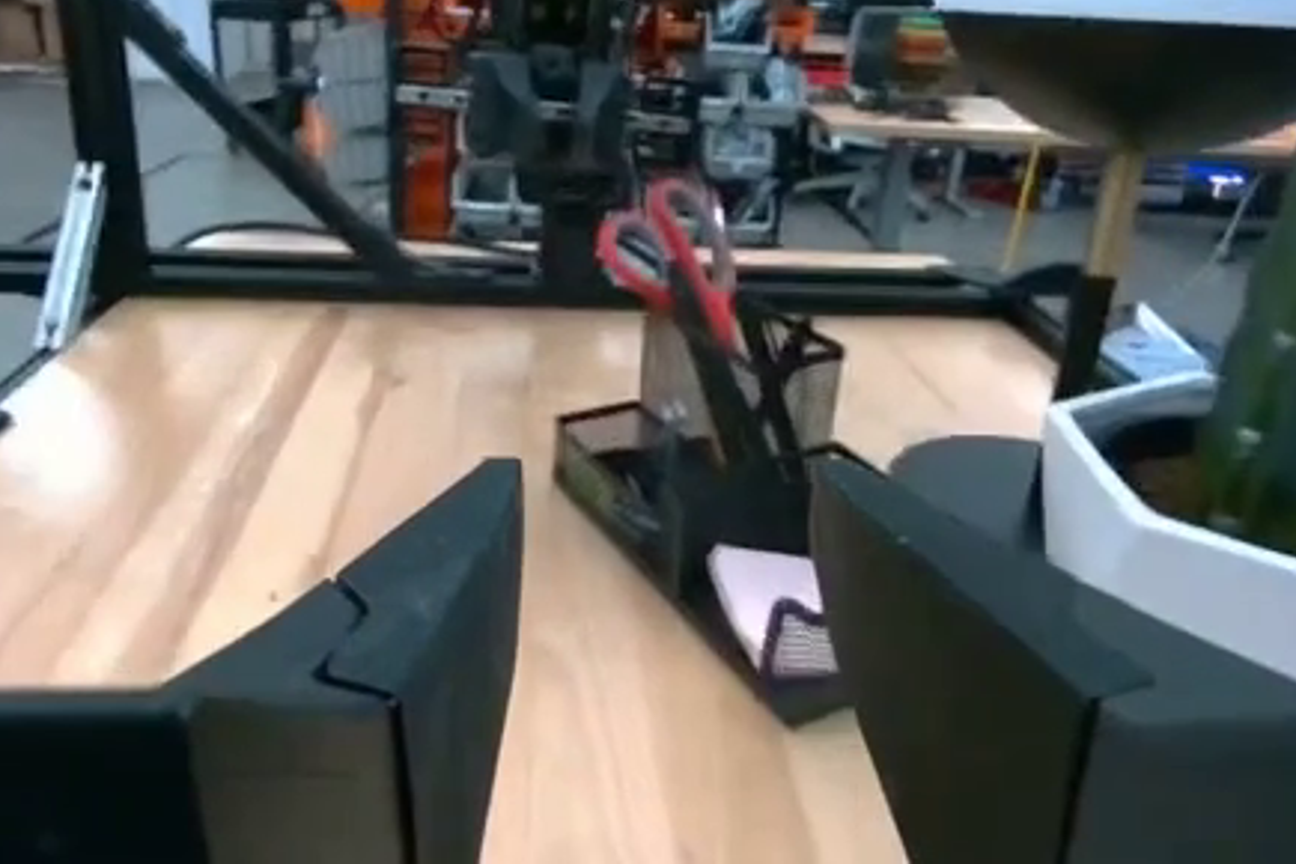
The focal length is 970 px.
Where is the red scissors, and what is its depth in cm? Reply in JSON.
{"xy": [645, 248], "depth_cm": 52.2}
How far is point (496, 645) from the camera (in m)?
0.086
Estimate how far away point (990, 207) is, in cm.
444.1
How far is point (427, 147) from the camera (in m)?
2.583
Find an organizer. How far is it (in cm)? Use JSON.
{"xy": [671, 502], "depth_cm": 42.6}
